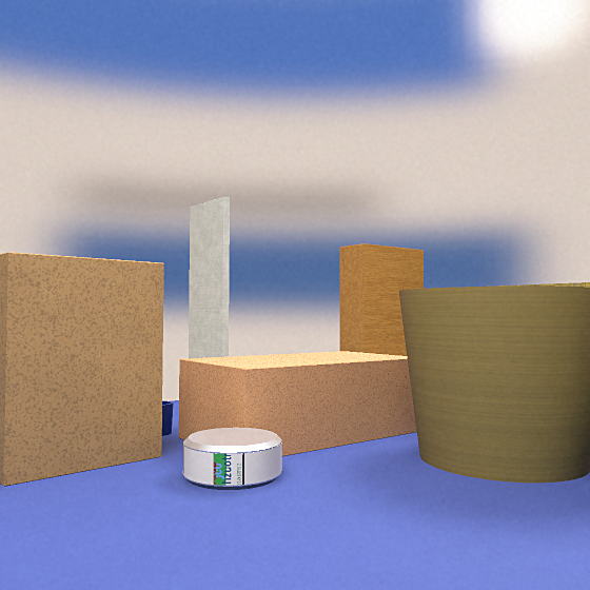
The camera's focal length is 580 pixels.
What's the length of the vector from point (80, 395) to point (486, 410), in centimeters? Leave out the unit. 35.5
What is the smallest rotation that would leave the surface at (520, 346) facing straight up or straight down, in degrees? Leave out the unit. 83
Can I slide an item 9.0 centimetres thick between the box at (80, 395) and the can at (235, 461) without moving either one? No.
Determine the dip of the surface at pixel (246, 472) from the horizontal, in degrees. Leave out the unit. 90
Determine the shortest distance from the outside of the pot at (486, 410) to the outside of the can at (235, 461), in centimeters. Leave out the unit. 13.9
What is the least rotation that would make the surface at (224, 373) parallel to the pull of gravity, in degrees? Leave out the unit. 0
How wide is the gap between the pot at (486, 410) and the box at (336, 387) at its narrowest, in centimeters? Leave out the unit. 4.6
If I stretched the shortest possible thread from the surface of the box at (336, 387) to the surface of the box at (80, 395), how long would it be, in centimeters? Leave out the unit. 5.2
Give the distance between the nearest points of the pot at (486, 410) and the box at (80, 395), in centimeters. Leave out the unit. 23.5
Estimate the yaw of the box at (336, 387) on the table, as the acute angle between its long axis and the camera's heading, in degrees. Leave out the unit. 53
